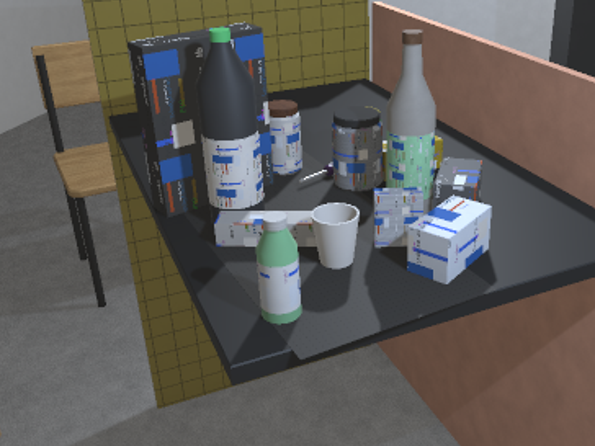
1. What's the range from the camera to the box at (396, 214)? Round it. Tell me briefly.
The depth is 106 centimetres.
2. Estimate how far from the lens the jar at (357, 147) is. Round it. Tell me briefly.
Maybe 122 centimetres.
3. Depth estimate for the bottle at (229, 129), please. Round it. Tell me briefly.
108 centimetres from the camera.
